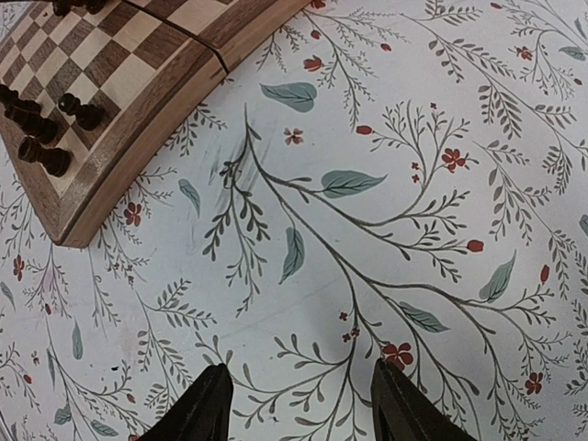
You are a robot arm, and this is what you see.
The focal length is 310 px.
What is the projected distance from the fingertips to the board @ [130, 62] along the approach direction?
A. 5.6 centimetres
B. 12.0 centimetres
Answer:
B
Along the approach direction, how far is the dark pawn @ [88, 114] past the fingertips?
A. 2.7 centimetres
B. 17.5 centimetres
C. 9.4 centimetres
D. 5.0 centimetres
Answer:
C
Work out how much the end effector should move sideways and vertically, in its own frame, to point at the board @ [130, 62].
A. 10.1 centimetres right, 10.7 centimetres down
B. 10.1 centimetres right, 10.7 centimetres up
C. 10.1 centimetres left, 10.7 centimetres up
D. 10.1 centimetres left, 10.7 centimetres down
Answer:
C
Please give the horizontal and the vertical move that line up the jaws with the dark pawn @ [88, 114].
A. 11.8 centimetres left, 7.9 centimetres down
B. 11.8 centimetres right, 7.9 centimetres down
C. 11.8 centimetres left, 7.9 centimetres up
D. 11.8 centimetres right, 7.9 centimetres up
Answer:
C
